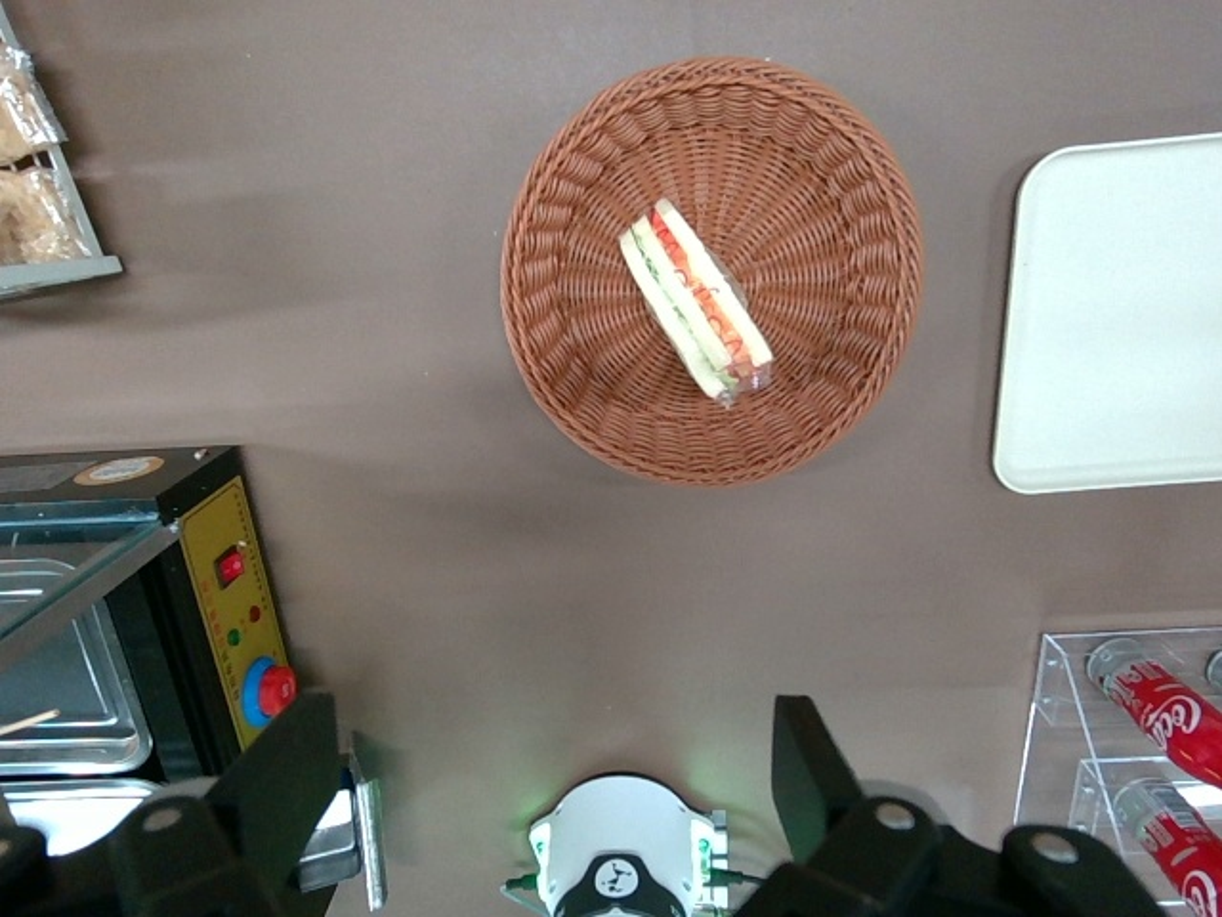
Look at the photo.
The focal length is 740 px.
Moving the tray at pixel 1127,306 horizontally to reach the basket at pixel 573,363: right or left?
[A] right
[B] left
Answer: B
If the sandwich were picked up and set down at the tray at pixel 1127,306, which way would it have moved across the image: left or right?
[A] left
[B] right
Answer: B
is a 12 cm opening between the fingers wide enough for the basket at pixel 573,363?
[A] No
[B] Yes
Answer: A
